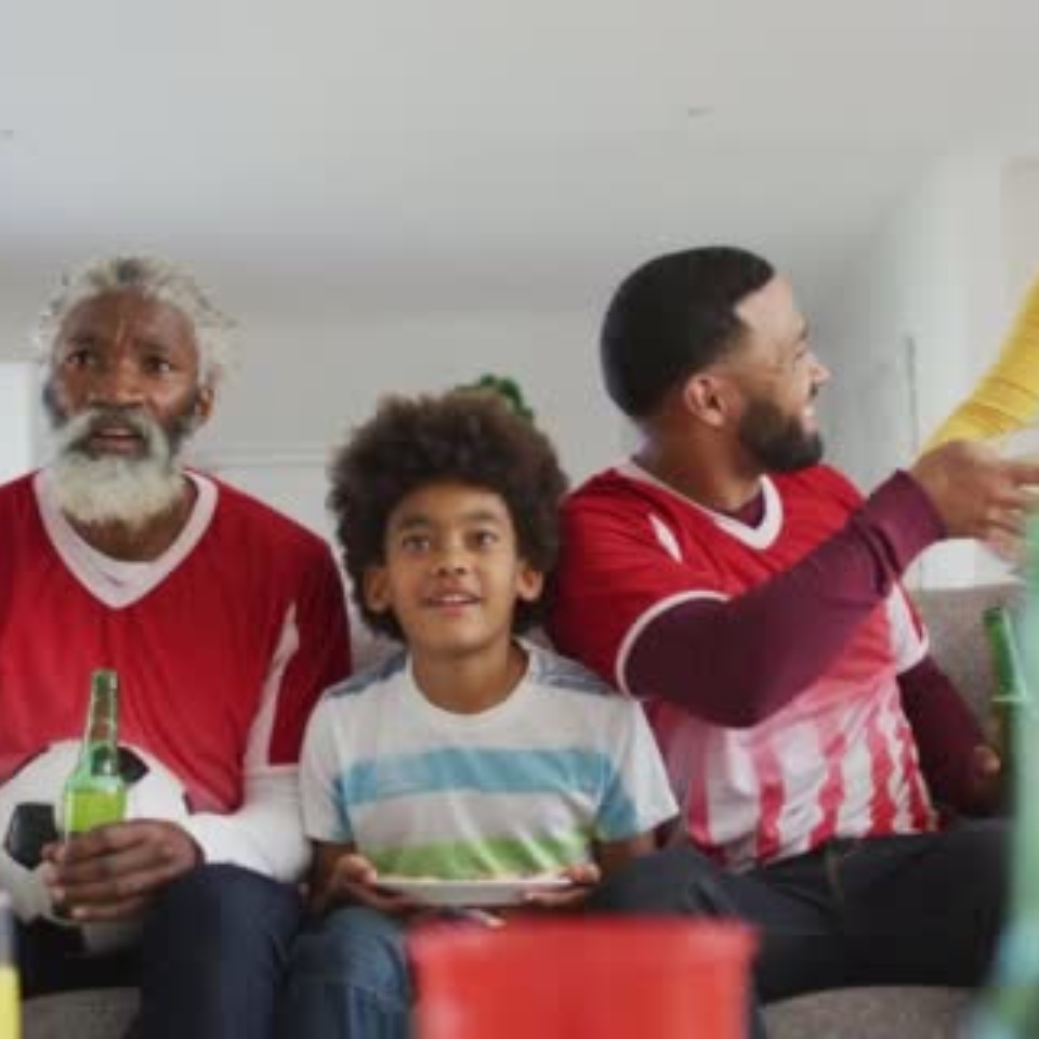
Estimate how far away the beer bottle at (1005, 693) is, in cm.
190.6
